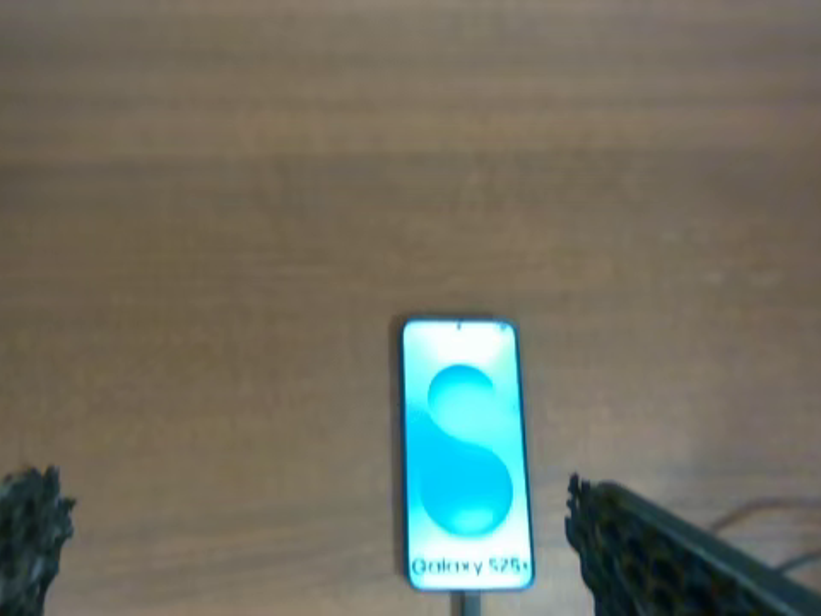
Say whether the phone @ (467,456) is less than 600 mm from the pincer tips. Answer: yes
